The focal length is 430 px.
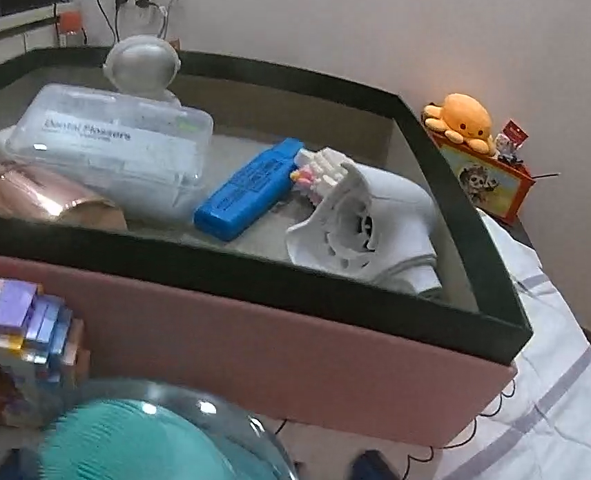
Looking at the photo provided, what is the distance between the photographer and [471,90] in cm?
116.7

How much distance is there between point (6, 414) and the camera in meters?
0.095

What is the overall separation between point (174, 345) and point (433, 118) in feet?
3.672

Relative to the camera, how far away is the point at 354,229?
175mm

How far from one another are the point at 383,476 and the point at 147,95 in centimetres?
25.7

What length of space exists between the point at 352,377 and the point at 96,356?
0.077 meters

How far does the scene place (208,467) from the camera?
0.079 meters

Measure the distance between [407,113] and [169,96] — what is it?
6.22 inches

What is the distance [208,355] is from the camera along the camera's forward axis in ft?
0.369

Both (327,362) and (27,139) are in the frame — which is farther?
(27,139)

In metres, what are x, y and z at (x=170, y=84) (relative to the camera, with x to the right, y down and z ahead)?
(-0.083, -0.117, 0.289)

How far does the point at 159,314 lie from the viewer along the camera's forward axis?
0.104 m

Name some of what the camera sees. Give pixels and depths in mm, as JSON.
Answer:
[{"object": "blue flat case", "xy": [248, 190], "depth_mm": 208}, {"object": "small brick model", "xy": [321, 173], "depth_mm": 216}]

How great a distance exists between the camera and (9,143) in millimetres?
149

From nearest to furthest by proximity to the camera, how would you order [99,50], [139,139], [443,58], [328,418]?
1. [328,418]
2. [139,139]
3. [99,50]
4. [443,58]

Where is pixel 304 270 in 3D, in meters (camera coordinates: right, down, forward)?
(0.002, 0.007, 0.101)

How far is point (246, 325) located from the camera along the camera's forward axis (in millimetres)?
105

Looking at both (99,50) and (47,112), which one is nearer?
(47,112)
